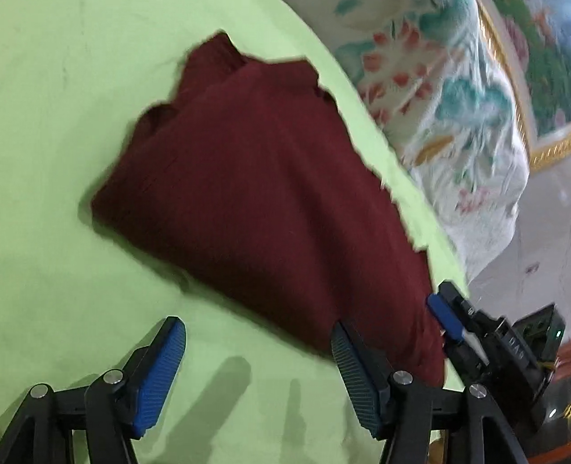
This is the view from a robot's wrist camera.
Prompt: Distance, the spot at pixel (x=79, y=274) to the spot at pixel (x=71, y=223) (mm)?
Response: 18 millimetres.

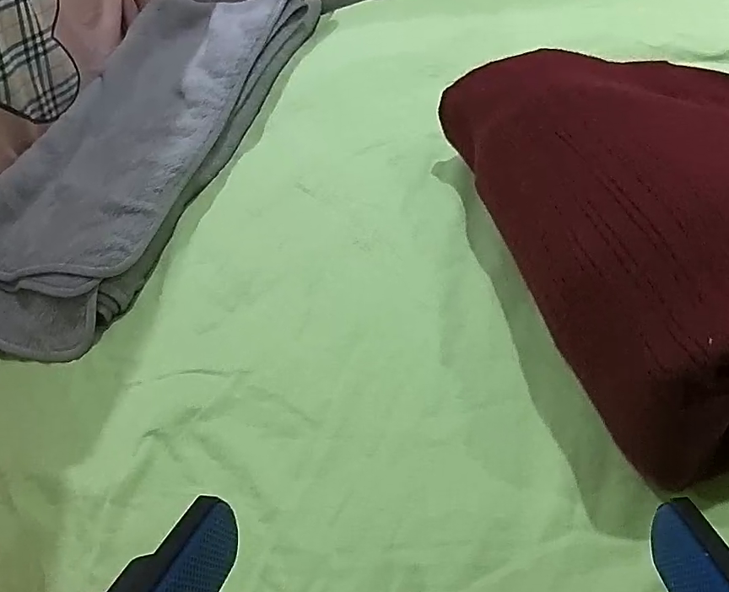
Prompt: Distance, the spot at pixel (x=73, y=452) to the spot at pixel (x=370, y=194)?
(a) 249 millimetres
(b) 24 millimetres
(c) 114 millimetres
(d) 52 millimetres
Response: (a)

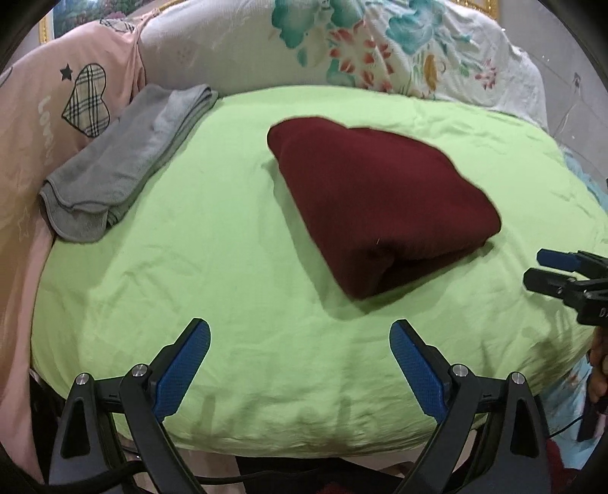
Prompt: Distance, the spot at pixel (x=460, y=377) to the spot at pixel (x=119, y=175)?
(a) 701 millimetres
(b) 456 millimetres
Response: (b)

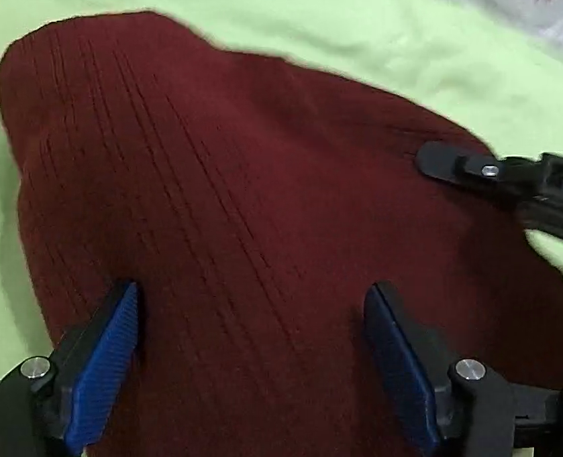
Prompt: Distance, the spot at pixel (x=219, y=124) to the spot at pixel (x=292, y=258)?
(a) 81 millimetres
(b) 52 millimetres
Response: (b)

